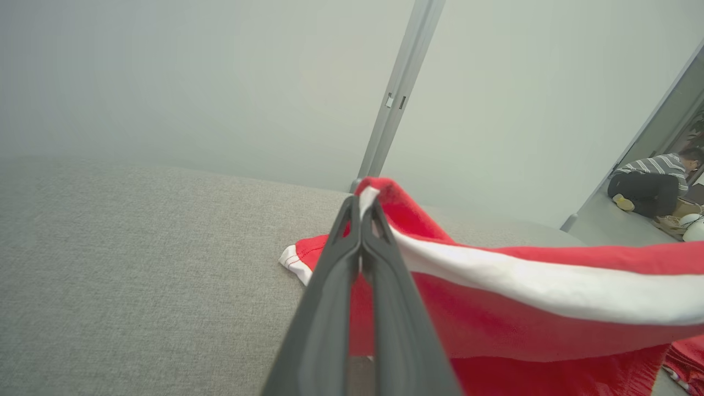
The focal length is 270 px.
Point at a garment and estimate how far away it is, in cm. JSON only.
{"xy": [649, 188], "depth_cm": 225.0}
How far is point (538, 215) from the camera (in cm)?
105.0
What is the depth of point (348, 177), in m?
0.77
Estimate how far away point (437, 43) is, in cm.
63.4
